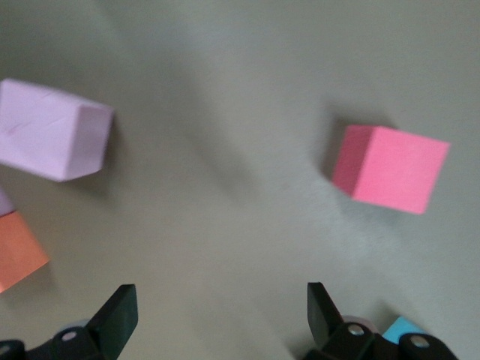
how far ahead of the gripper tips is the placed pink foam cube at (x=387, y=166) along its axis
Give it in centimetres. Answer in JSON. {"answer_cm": 6.6}
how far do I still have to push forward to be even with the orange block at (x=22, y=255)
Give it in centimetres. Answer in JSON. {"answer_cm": 11.6}
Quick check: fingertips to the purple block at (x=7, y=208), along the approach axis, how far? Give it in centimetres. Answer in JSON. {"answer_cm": 12.8}
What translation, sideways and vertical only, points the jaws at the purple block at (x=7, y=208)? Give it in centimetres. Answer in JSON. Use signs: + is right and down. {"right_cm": -22.1, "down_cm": -1.8}
